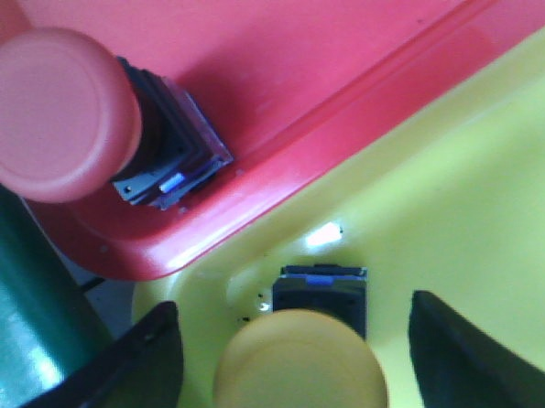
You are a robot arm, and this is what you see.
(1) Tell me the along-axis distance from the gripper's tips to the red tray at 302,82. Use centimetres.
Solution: Approximately 7.5 centimetres.
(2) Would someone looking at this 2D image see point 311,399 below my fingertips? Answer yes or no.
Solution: Yes.
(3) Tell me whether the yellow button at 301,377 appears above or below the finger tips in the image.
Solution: In the image, the yellow button at 301,377 is below the finger tips.
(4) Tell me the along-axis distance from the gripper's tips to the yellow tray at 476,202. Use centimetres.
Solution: Approximately 5.5 centimetres.
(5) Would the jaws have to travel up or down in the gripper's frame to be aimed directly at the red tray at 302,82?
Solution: It's up.
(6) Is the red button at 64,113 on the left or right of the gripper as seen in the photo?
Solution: The red button at 64,113? left.
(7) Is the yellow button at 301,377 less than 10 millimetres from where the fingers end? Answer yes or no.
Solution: no
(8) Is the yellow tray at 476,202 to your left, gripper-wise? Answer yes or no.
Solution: no
